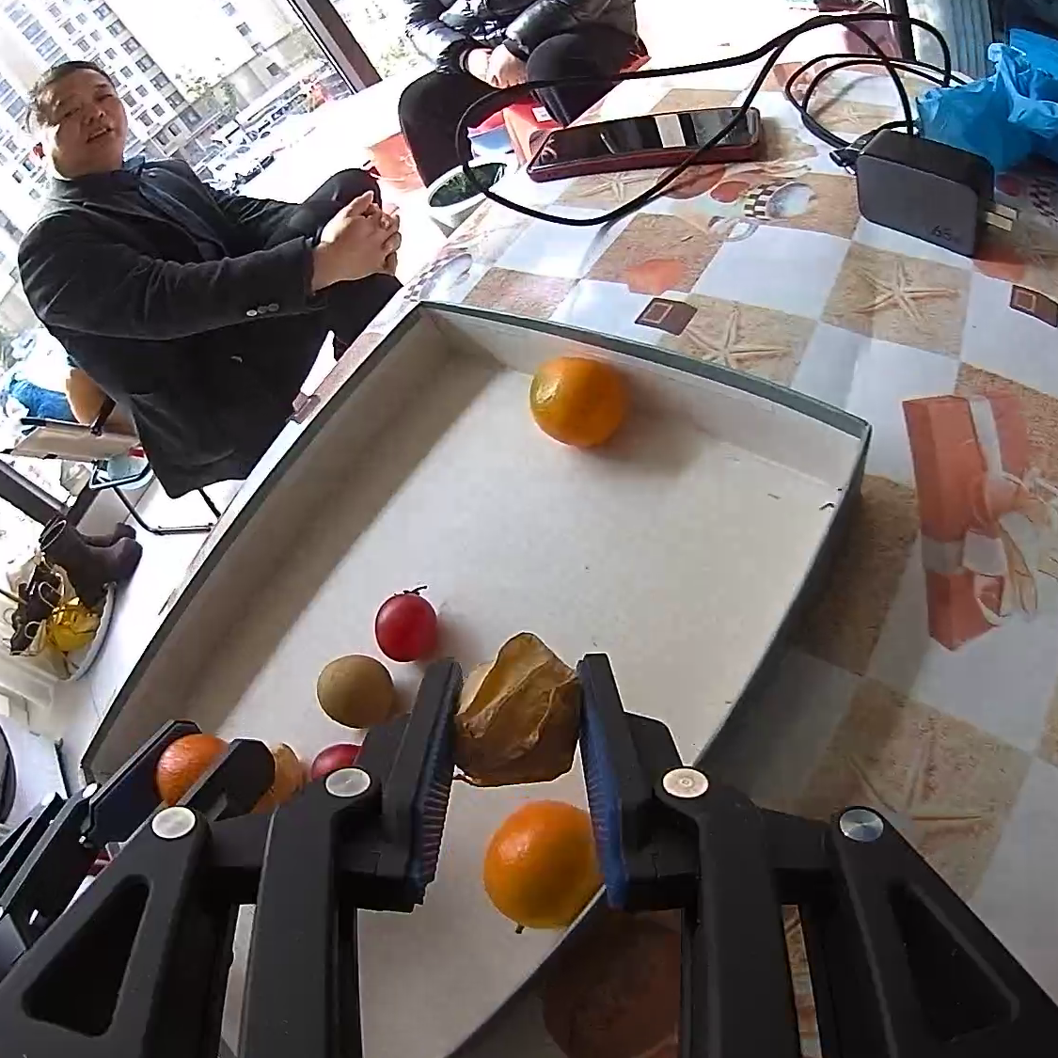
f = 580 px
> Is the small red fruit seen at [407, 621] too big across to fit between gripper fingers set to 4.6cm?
no
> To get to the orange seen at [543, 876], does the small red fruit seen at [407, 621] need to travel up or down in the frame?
down
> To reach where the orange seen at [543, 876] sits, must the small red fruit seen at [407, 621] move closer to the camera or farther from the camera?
closer
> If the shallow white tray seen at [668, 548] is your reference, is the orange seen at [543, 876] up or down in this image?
down
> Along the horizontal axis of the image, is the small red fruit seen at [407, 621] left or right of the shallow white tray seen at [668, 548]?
left
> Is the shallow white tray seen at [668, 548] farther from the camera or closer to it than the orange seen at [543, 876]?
farther
